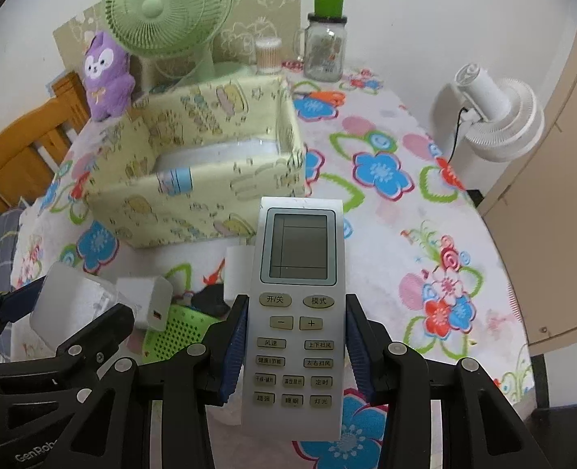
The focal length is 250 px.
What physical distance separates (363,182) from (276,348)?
238 millimetres

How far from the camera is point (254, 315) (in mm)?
107

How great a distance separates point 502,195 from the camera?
0.93 meters

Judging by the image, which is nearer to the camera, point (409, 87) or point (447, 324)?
point (447, 324)

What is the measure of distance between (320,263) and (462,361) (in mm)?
76

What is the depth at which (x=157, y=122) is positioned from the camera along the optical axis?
26.4 cm

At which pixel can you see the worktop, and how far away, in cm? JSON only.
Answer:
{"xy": [400, 220], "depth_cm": 25.9}

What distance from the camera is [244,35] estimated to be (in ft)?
1.41

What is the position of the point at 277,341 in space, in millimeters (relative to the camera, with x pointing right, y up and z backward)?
(-5, -46, -101)

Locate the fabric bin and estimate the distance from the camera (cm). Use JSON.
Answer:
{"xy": [201, 179], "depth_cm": 16.7}

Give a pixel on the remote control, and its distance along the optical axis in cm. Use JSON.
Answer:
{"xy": [298, 305], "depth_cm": 10.7}

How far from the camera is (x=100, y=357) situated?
0.08 meters

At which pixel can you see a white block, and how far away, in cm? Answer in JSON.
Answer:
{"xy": [237, 273], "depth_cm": 19.5}

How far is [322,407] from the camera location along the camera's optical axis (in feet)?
0.29

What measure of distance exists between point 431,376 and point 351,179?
10.08 inches

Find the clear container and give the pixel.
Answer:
(217, 155)

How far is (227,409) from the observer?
150 mm

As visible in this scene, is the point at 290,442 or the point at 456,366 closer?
the point at 456,366

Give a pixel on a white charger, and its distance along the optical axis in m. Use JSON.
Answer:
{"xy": [154, 303], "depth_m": 0.187}

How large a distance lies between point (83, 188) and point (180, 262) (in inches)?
4.92

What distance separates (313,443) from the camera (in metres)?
0.15

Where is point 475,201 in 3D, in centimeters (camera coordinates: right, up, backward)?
(107.5, 19.4, -114.3)

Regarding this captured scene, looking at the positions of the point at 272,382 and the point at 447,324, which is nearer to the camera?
the point at 272,382
